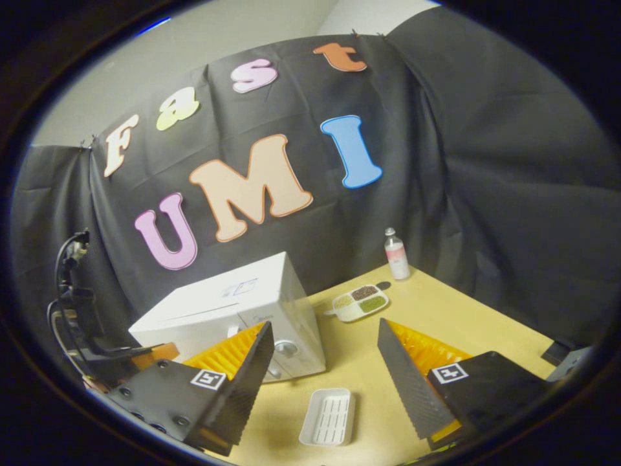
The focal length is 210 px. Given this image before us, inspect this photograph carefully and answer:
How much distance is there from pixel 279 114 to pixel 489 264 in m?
1.063

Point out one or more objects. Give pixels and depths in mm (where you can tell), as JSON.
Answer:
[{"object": "microwave", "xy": [242, 308], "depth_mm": 294}, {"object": "white ribbed tray", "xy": [328, 417]}, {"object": "small bottle", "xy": [395, 253], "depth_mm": 569}]

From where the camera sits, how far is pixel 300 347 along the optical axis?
30.8 cm

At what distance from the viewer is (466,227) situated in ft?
2.289

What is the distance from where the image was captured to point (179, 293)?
0.478m

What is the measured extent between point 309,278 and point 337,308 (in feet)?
0.615

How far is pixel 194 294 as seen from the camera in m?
0.434

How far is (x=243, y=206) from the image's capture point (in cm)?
65.6

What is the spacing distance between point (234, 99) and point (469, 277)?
4.268ft

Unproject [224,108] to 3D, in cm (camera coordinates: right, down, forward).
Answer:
(-32.2, -52.1, 58.6)

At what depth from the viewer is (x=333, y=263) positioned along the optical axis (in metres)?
0.720

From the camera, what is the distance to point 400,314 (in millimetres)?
447

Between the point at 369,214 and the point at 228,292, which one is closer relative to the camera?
the point at 228,292

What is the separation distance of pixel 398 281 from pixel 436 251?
316 millimetres

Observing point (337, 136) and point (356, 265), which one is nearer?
point (337, 136)

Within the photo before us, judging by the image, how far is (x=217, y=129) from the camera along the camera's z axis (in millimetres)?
600

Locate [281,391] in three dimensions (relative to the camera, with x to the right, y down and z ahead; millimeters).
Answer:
(-70, 383, 319)

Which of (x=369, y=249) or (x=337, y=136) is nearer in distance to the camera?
(x=337, y=136)
